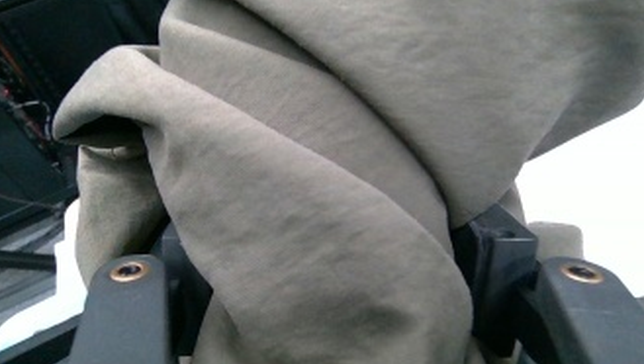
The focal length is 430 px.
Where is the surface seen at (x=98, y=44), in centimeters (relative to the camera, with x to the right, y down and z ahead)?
(-81.5, -50.4, 151.7)

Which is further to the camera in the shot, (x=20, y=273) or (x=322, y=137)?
(x=20, y=273)

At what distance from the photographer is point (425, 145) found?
0.231 ft

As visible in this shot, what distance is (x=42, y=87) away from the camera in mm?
1682

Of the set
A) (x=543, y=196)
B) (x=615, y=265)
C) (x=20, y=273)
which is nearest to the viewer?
(x=615, y=265)

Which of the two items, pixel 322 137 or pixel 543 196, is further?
pixel 543 196

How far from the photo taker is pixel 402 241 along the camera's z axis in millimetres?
65

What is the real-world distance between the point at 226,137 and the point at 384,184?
1.03 inches

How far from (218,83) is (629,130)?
1.396 feet

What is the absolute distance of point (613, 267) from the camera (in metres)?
0.29

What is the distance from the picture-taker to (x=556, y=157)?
1.230 ft

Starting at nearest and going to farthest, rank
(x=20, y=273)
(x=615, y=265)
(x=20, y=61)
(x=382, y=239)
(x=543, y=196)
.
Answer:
(x=382, y=239) → (x=615, y=265) → (x=543, y=196) → (x=20, y=273) → (x=20, y=61)

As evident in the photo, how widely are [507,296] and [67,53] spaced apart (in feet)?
6.22

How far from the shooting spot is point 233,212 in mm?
65

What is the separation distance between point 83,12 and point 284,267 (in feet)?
5.66

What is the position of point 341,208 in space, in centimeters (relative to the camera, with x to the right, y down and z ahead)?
(0.3, 0.4, 6.4)

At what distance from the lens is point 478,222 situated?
0.272 feet

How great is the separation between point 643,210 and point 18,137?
1.55 metres

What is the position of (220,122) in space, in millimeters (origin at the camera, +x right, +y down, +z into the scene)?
(-16, -9, 65)

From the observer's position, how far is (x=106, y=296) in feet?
0.21

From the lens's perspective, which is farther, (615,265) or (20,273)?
(20,273)

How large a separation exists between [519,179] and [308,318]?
1.133 feet

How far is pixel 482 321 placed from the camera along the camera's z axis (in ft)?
0.27
